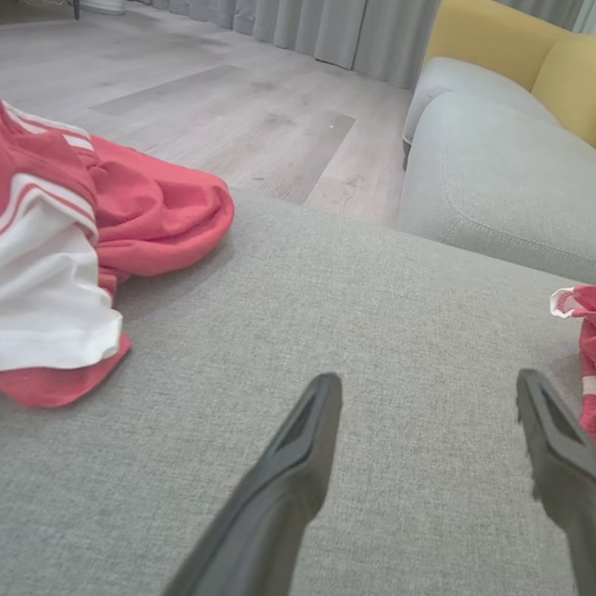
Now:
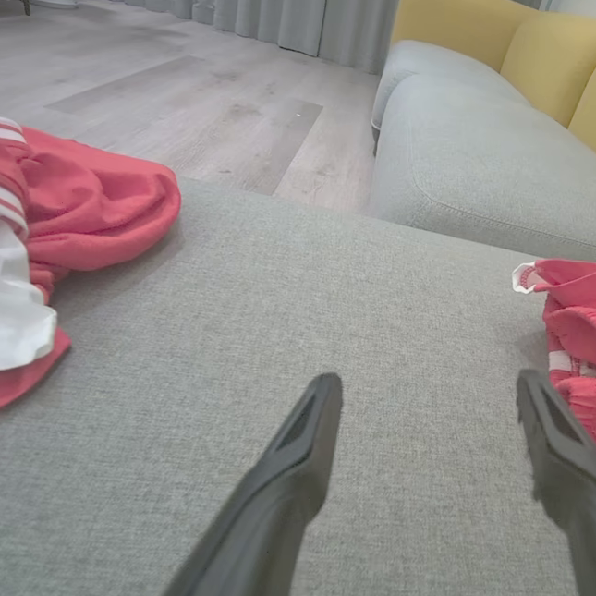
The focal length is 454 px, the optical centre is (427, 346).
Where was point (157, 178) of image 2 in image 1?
[213, 190]
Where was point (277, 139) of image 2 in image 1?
[310, 150]
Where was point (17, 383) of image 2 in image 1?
[82, 381]
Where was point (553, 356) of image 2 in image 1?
[587, 380]
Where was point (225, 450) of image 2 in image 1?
hidden
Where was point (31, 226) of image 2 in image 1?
[100, 232]
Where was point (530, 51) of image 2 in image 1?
[563, 72]
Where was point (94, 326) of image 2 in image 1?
[152, 330]
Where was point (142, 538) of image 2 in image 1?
[197, 537]
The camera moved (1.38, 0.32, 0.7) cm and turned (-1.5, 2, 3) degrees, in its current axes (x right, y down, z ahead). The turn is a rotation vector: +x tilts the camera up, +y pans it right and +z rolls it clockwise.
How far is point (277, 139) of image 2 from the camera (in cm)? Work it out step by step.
Match in image 1: (310, 150)
Lens distortion: small
Corrected for the turn = (310, 150) rotated by (1.5, -2, -3) degrees = (281, 141)
Shift in x = 281 - 277 = 4 px, too small to triangulate
Estimated depth ≈ 163.1 cm
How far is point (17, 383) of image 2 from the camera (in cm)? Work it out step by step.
Match in image 1: (82, 381)
Lens distortion: too large to triangulate
Estimated depth ≈ 17.5 cm
